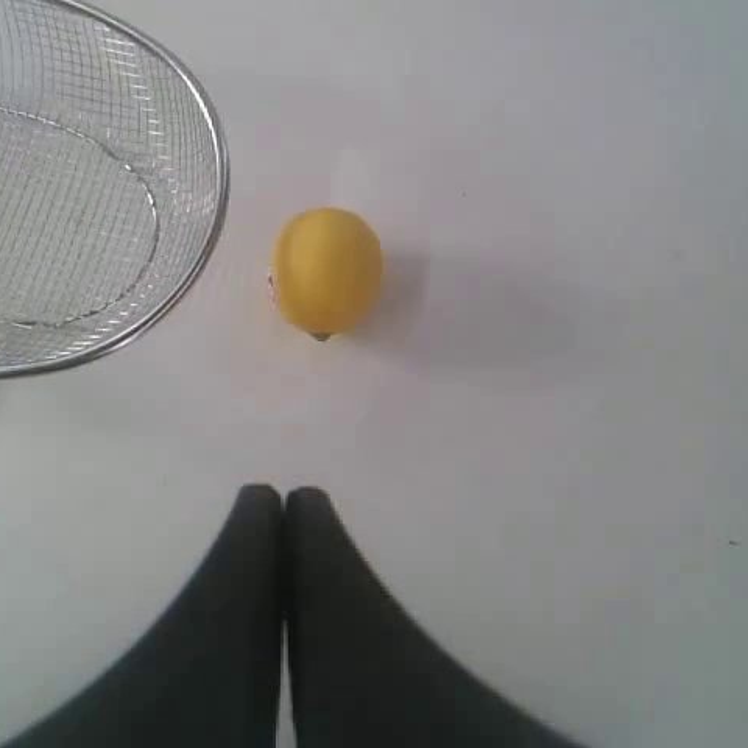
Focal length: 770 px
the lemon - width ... 2.2 inches.
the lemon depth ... 14.3 inches.
